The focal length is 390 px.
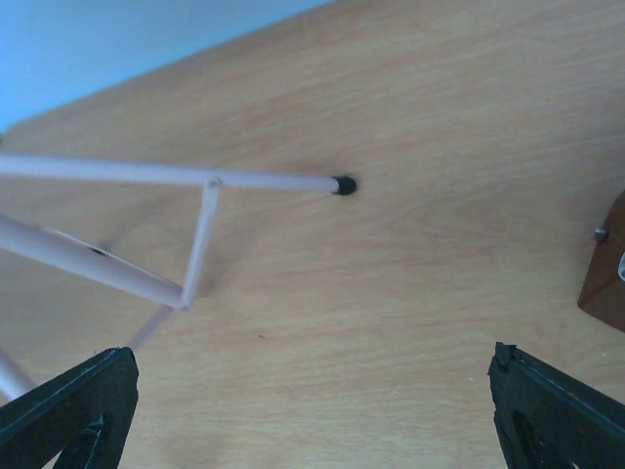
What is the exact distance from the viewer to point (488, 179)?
1.123ft

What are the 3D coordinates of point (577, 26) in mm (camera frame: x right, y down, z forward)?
(261, -199, 370)

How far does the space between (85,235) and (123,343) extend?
188 mm

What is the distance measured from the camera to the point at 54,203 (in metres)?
0.59

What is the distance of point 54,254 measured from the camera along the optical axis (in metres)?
0.25

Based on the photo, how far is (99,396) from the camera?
3.09 inches

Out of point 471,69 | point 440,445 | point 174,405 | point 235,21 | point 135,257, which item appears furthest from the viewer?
point 235,21

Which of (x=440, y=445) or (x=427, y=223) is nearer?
(x=440, y=445)

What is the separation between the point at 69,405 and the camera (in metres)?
0.07

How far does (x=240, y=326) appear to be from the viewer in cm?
37.8

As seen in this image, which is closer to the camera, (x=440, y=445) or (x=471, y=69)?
(x=440, y=445)

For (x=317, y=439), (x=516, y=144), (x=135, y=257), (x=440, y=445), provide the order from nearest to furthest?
(x=440, y=445) → (x=317, y=439) → (x=516, y=144) → (x=135, y=257)

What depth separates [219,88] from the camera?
0.55 m

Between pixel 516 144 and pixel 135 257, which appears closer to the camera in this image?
pixel 516 144

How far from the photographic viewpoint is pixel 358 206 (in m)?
0.38

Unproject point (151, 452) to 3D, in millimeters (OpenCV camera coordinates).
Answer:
(-149, 209, 359)

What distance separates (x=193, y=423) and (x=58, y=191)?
17.79 inches

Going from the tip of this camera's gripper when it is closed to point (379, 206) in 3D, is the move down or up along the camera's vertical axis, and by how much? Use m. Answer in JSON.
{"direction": "up", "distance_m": 0.058}

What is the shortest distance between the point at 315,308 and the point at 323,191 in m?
0.12

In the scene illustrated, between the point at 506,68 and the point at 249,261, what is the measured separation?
326 millimetres

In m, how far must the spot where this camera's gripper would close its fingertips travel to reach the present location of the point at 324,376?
0.25

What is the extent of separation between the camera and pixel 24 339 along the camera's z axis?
49.1cm

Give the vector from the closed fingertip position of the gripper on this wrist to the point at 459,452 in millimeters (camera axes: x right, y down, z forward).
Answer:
(105, 123, 174)

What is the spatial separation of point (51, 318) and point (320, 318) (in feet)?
1.21

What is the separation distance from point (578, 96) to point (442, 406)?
296mm

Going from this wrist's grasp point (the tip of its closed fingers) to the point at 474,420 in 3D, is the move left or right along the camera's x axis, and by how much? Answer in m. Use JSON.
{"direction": "right", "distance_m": 0.118}

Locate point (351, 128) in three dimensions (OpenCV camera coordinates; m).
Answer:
(0.046, -0.114, 0.426)
